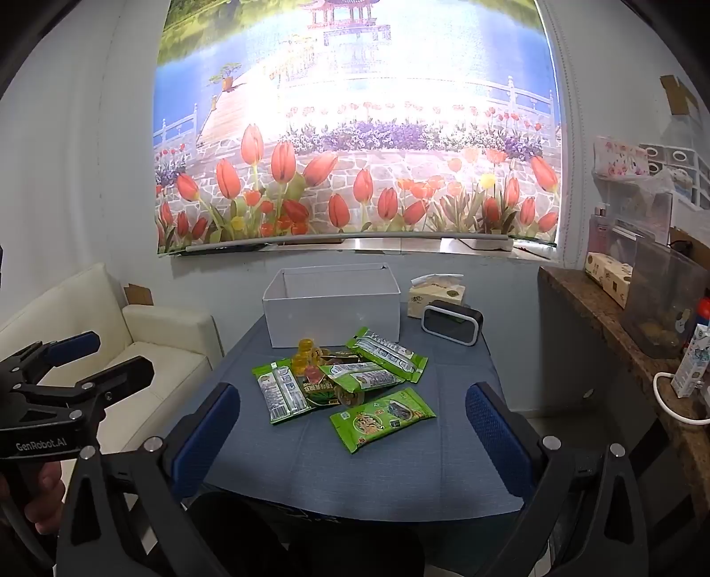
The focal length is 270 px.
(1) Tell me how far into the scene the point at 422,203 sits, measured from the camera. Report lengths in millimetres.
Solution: Roughly 727 mm.
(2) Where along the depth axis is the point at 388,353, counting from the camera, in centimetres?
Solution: It's 50.8 cm away.
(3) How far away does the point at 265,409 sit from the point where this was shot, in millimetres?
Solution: Somewhere near 423 mm.
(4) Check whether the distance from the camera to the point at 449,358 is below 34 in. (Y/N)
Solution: Y.
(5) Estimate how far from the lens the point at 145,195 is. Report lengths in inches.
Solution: Roughly 33.3 in.
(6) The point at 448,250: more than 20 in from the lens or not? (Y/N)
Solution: Y.
